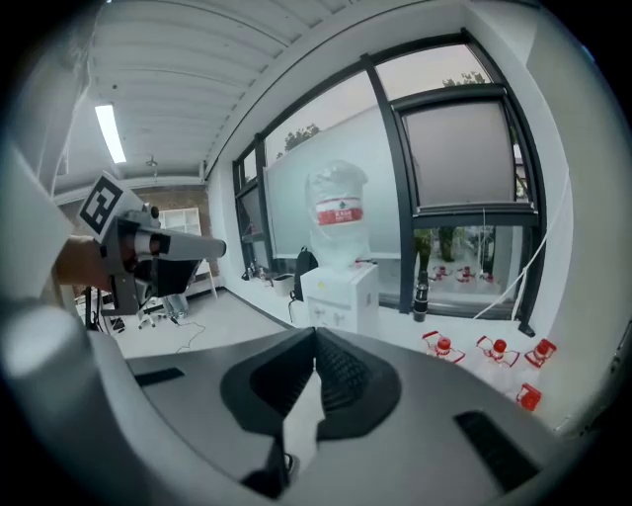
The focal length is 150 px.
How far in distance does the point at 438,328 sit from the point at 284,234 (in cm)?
175.8

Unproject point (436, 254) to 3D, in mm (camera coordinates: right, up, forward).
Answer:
(838, 1, 908)

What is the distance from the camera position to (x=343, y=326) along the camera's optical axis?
0.619m

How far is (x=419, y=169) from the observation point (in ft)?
2.750

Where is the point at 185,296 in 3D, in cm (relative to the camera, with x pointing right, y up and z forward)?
(-268.0, -84.1, 228.1)

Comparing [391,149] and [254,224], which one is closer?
[391,149]

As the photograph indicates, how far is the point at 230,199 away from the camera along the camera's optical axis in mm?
2327

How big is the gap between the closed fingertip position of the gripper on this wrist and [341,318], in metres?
0.563

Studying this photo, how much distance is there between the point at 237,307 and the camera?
2.129 m

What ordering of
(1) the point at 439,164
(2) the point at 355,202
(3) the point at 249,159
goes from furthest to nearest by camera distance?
(3) the point at 249,159, (1) the point at 439,164, (2) the point at 355,202

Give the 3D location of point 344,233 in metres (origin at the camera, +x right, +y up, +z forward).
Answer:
(0.096, 0.085, 0.593)

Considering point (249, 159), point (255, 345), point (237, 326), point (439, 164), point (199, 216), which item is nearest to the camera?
point (255, 345)

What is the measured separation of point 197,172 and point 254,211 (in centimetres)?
204.3

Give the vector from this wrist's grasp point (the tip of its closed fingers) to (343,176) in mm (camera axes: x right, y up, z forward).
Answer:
(98, 367, 445)

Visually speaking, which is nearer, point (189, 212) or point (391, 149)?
point (391, 149)

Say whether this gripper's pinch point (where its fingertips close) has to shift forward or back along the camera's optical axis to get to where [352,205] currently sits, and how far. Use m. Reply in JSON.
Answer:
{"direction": "forward", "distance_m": 0.469}

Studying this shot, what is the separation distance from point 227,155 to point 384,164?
8.622 feet

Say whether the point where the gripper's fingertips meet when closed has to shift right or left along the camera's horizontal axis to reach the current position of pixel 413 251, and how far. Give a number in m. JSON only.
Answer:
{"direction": "right", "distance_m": 0.624}

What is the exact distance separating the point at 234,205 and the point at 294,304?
2.144 metres

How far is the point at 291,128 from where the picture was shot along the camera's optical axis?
142.2 centimetres

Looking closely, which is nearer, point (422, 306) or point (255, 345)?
point (255, 345)

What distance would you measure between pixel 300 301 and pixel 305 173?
4.272 ft

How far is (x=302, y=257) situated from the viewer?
141.8cm

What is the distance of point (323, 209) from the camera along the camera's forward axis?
1.925ft

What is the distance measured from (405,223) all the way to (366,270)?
1.636 ft

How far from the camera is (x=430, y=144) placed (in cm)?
73.9

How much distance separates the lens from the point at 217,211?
95.10 inches
